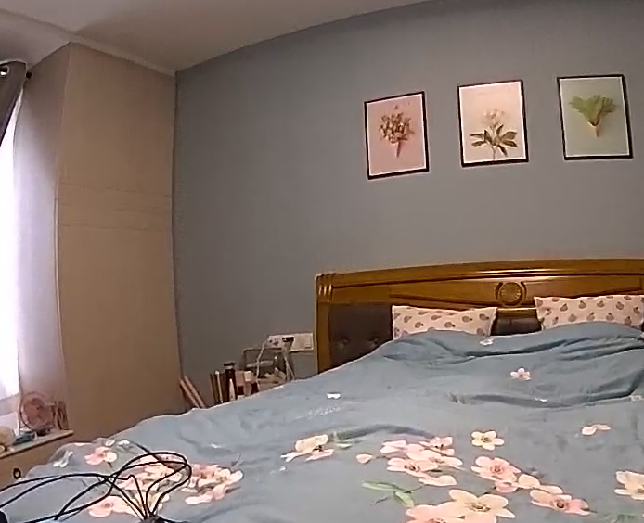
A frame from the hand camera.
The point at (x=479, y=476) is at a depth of 759 mm.
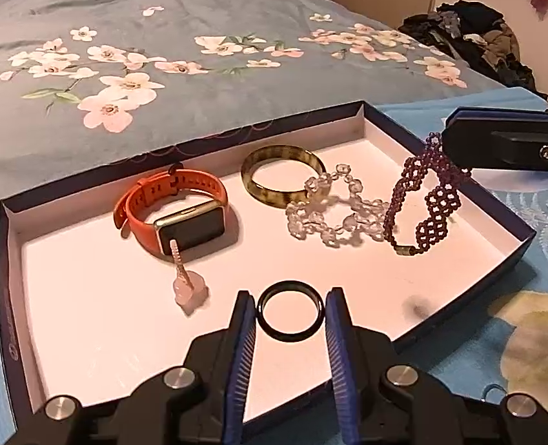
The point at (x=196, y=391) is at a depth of 76 mm.
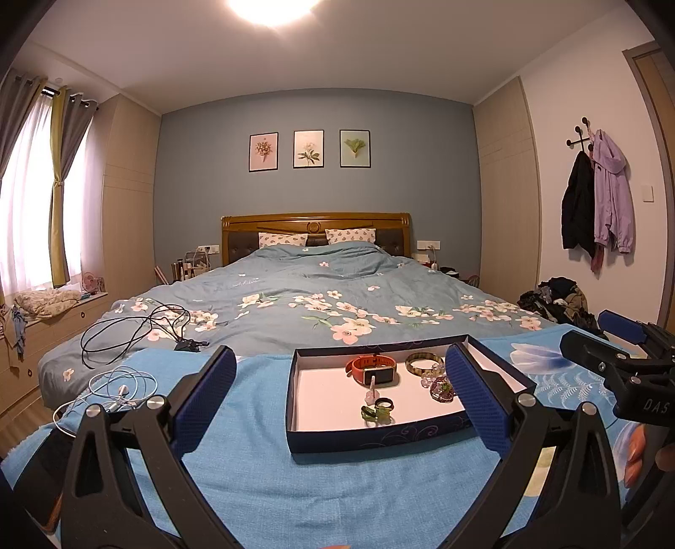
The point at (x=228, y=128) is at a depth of 2230 mm.
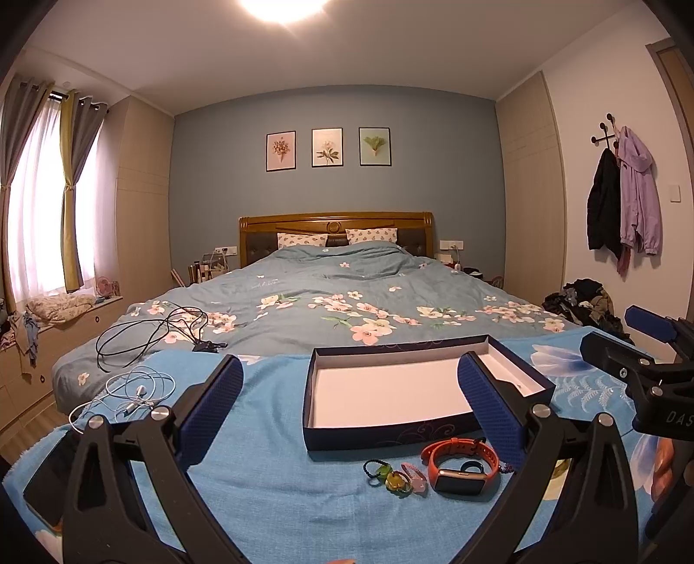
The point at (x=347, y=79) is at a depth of 2080 mm.
